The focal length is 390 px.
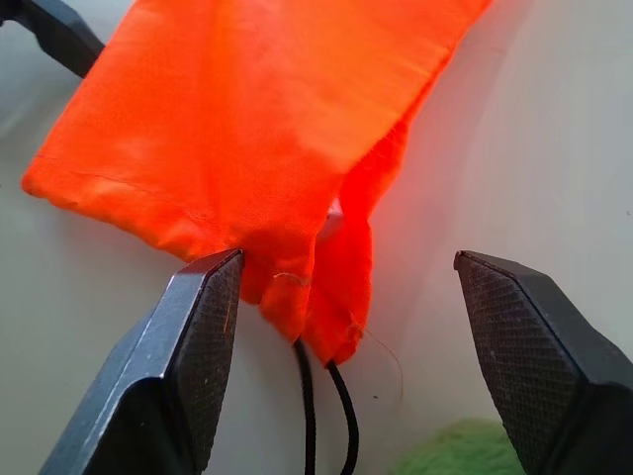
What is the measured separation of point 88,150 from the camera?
12.8 centimetres

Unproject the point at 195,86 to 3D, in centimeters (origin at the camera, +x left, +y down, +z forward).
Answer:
(4.0, -5.1, 13.3)

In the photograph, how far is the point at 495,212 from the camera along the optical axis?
0.414ft

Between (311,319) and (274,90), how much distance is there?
0.219 ft

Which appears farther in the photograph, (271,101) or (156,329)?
(271,101)

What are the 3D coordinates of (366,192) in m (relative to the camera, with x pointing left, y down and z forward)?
(-0.016, -0.014, 0.119)

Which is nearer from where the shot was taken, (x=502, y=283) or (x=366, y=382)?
(x=502, y=283)

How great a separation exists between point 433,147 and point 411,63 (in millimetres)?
29

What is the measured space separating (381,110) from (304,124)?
28mm

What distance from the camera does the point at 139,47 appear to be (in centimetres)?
14.0

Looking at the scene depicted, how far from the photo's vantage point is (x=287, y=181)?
100mm

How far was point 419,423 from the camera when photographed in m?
0.102

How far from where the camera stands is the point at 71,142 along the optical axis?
0.129 m

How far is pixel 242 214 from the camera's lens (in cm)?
10.5

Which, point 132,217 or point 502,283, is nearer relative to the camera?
point 502,283

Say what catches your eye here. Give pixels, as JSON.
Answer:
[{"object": "green pom-pom", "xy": [466, 451]}]

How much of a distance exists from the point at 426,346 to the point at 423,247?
3.0 centimetres

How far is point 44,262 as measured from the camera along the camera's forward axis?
0.468ft
